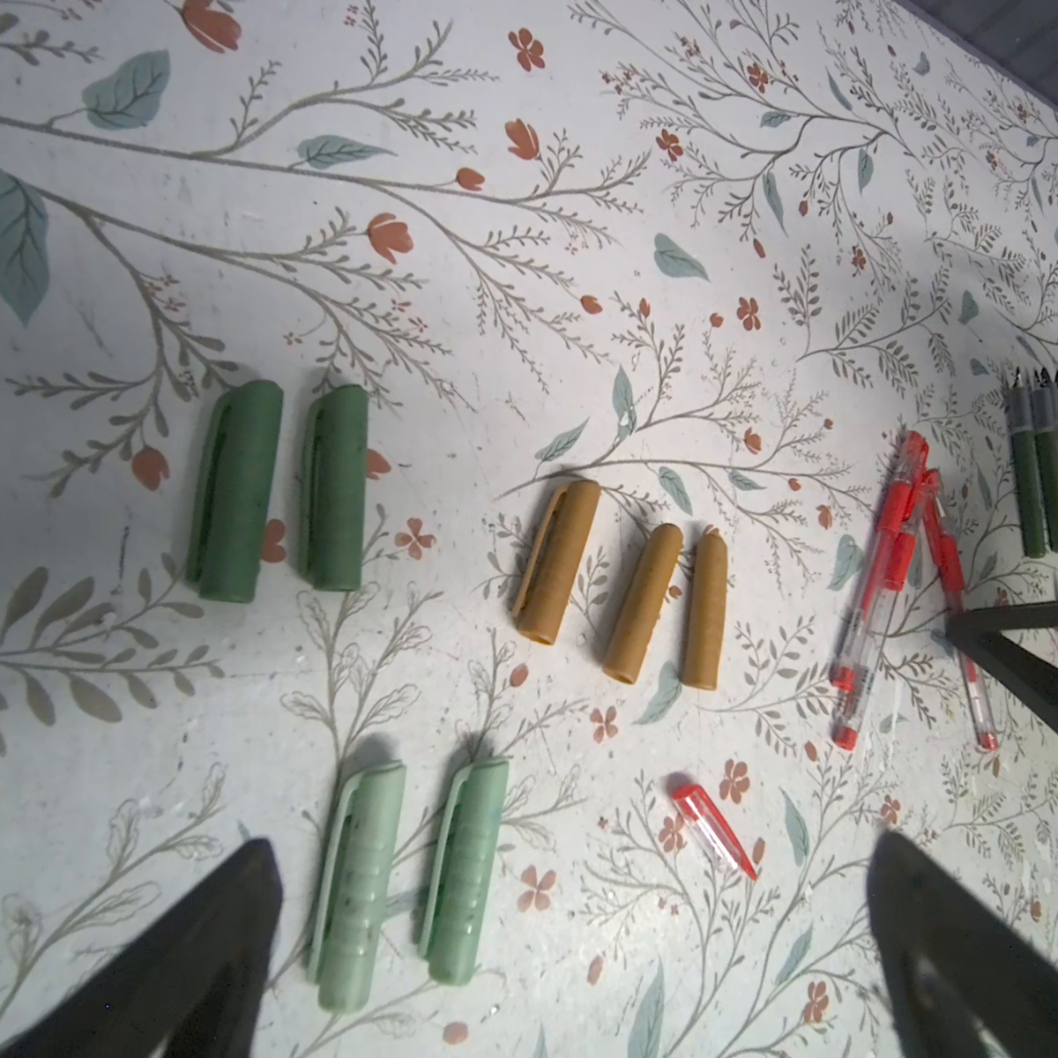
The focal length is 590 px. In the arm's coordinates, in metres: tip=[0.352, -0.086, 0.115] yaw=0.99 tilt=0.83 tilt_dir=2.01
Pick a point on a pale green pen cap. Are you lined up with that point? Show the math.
Pale green pen cap: at (460, 875)
Going straight down, the gripper lands at: (412, 776)
Gap right in the picture ≈ 0.015 m
Gap up in the picture ≈ -0.027 m
Picture right, in the arm's axes = (cos(yaw), sin(yaw)) = (cos(0.99), sin(0.99)) = (0.549, 0.836)
Picture up, in the arm's axes = (-sin(yaw), cos(yaw)) = (-0.836, 0.549)
Move = gap right × picture right + gap up × picture up = 0.015 × (0.549, 0.836) + (-0.027) × (-0.836, 0.549) = (0.031, -0.002) m
New position = tip + move = (0.352, -0.086) + (0.031, -0.002) = (0.383, -0.088) m
Length of the move = √(0.031² + (-0.002)²) = 0.031 m
Lined up (within 0.02 m)? 0.031 ≥ 0.02, so no
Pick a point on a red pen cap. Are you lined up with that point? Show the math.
Red pen cap: at (696, 806)
Going straight down, the gripper lands at: (412, 776)
Gap right in the picture ≈ 0.111 m
Gap up in the picture ≈ -0.019 m
Picture right, in the arm's axes = (cos(yaw), sin(yaw)) = (cos(0.99), sin(0.99)) = (0.549, 0.836)
Picture up, in the arm's axes = (-sin(yaw), cos(yaw)) = (-0.836, 0.549)
Move = gap right × picture right + gap up × picture up = 0.111 × (0.549, 0.836) + (-0.019) × (-0.836, 0.549) = (0.077, 0.082) m
New position = tip + move = (0.352, -0.086) + (0.077, 0.082) = (0.429, -0.004) m
Length of the move = √(0.077² + 0.082²) = 0.112 m
Lined up (within 0.02 m)? 0.112 ≥ 0.02, so no
